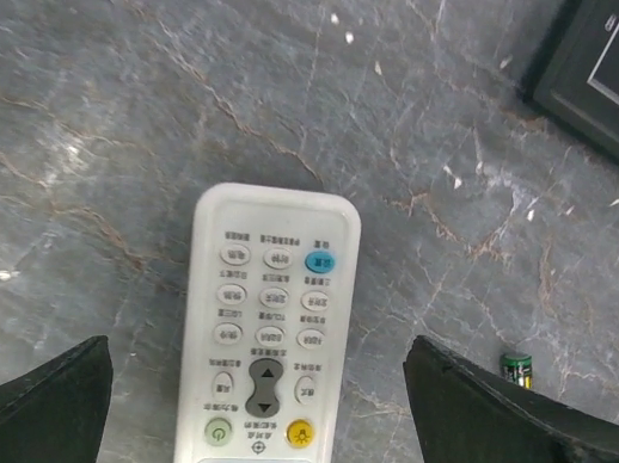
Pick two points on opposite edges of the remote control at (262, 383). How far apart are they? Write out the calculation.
Actual size ≈ 4.8 cm
Edge pixels: (182, 376), (339, 391)
Size in pixels = √((339 − 182)² + (391 − 376)²) = 158 px
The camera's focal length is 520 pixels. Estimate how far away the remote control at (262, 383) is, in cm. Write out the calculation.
Distance from the camera = focal length × actual size ÷ size in pixels = 520 × 4.8 ÷ 158 = 15.8 cm
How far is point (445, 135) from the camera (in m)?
0.17
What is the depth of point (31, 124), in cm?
15.3
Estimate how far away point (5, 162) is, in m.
0.15
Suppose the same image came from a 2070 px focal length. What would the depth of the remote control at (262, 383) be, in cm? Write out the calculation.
Distance from the camera = focal length × actual size ÷ size in pixels = 2070 × 4.8 ÷ 158 = 62.9 cm
